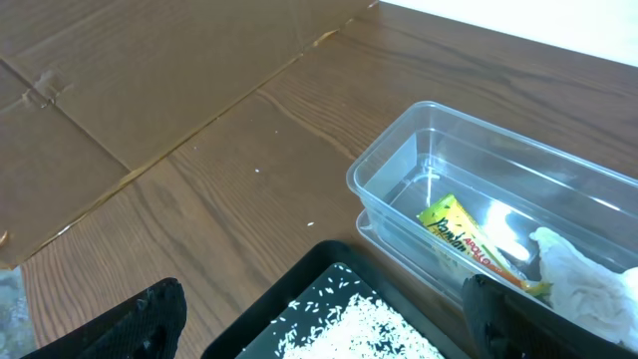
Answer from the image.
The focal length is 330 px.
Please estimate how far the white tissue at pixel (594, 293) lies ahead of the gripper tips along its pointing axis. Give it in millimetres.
~127 mm.
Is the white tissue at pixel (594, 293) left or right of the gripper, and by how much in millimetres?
227 mm right.
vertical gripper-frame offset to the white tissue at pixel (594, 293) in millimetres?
130 mm down.
